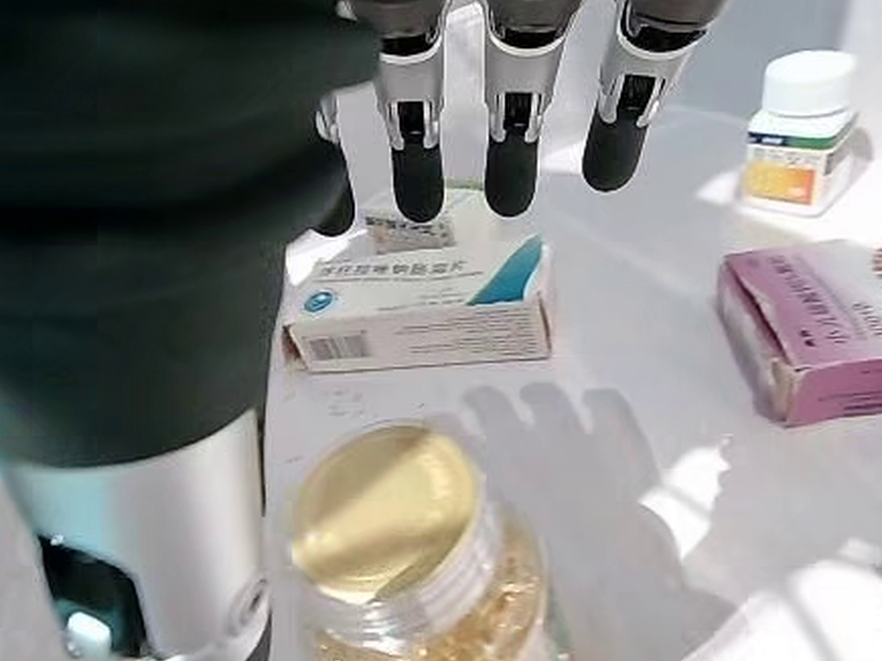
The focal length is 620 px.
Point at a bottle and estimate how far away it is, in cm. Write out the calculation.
Location: (799, 134)
Edge pixels: (792, 211), (814, 50)
Span in pixels = sqrt((814 - 792)**2 + (211 - 50)**2) = 162 px
Actual span ~ 7.8 cm
Depth = focal length * actual span / span in pixels = 620 * 7.8 / 162 = 29.9 cm
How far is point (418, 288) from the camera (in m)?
0.285
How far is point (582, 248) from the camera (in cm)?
31.3
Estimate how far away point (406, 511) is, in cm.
12.0
